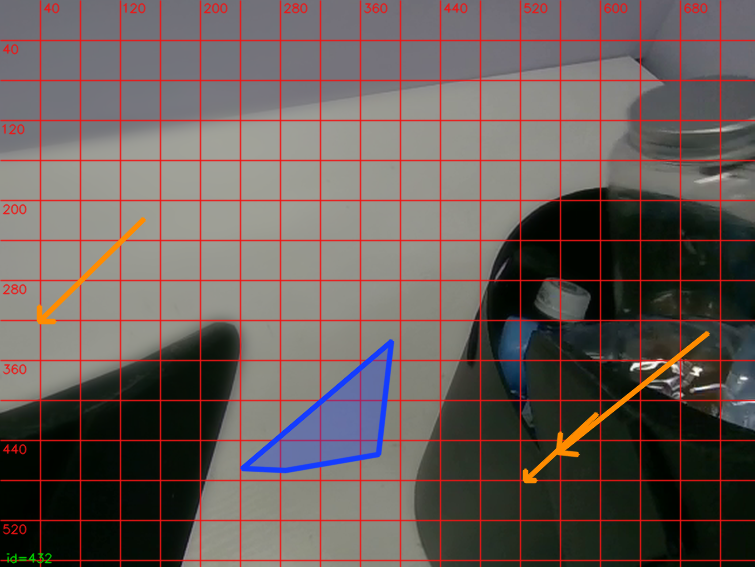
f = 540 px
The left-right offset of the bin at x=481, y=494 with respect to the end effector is 4.5cm right.
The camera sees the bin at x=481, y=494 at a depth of 25.5cm.
